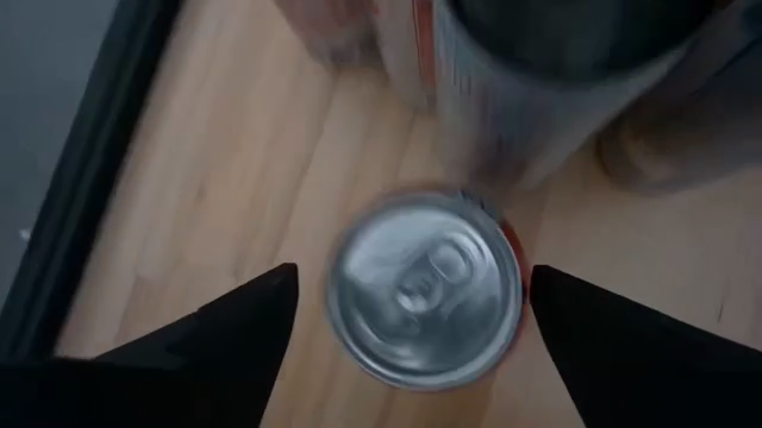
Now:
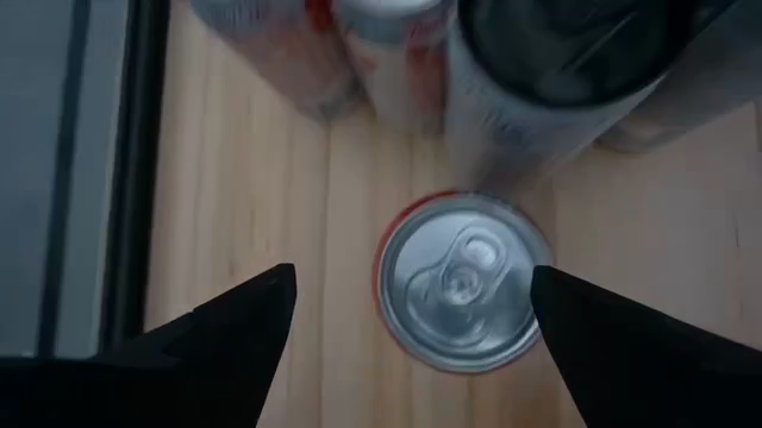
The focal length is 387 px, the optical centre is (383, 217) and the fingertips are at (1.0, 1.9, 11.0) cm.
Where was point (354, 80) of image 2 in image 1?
[369, 27]
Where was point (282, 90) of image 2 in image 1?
[296, 25]
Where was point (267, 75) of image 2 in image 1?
[283, 5]
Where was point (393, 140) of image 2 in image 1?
[396, 109]
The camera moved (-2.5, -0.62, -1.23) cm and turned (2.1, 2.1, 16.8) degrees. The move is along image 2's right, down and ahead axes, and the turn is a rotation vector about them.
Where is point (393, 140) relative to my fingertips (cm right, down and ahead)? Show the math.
In image 1: (396, 109)
Lens distortion: small
With the camera's turn undone = (396, 109) rotated by (-2.1, -2.1, -16.8) degrees = (353, 127)
Disparity in x = 353 - 393 = -40 px
Pixels from centre = 353 - 383 = -30 px
Depth = (focal length × move right - pixels from centre × move ahead) / disparity = (387 × (-2.5) - (-30) × (-1.23)) / (-40) = (-967.5 - 36.9) / (-40) = -1004.4 / (-40) = 25.1 cm
Right of the camera = (x - centre x) × depth / focal length = (393 - 383) × 25.1 / 387 = 0.6 cm
Down from the camera = (y - centre y) × depth / focal length = (140 - 217) × 25.1 / 387 = -5.0 cm
Offset = (right, down, depth) - fingertips = (0.6, -5.0, 25.1) - (1.0, 1.9, 11.0) = (-0.4, -6.9, 14.1) cm
If I closed now, would that point be between the fingertips? no
